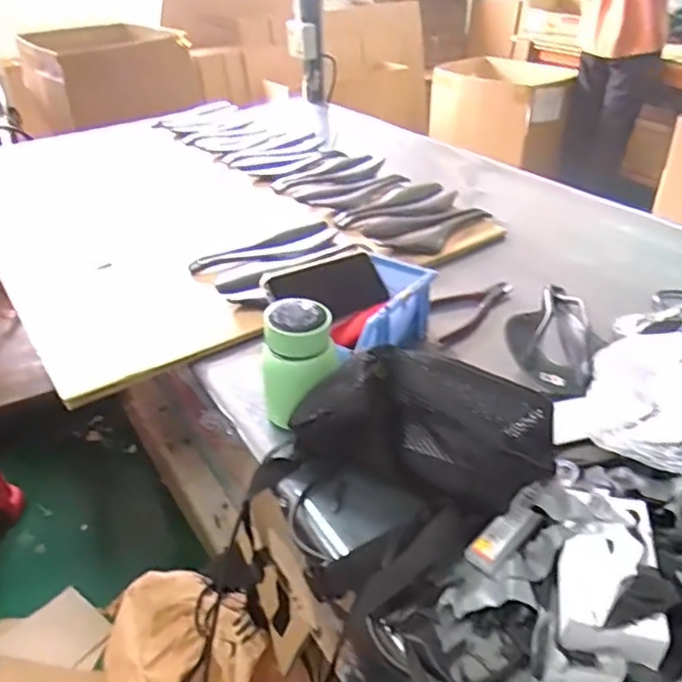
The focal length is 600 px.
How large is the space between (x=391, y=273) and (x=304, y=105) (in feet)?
4.258

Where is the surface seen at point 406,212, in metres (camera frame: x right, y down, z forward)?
(0.113, -0.223, 1.040)

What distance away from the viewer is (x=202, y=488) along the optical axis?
1482mm

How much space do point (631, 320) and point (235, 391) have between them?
0.476 meters

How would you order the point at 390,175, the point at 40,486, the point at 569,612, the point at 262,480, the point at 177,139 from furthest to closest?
the point at 40,486 > the point at 177,139 > the point at 390,175 > the point at 262,480 > the point at 569,612

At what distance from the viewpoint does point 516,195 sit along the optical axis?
43.93 inches

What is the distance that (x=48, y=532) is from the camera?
1.639m

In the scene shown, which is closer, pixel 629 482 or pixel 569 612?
pixel 569 612

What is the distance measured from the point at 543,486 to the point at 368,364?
0.183 metres

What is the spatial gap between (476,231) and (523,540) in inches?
23.90

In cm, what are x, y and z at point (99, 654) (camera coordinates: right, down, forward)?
(-52.9, 68.5, 131.2)

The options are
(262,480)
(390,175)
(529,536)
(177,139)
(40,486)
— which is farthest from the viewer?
(40,486)

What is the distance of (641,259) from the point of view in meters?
1.001

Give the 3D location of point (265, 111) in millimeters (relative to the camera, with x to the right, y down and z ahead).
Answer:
(-220, -668, 1745)

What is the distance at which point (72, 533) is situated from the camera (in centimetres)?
163.8

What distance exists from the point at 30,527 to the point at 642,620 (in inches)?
65.77

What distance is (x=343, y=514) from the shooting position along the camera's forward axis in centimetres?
52.5

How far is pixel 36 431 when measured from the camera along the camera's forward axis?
1.892m

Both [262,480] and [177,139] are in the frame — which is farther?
[177,139]

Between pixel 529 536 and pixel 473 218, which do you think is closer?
pixel 529 536

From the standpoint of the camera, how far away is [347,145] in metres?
1.405

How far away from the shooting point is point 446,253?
3.089ft

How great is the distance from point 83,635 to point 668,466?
56.70 inches
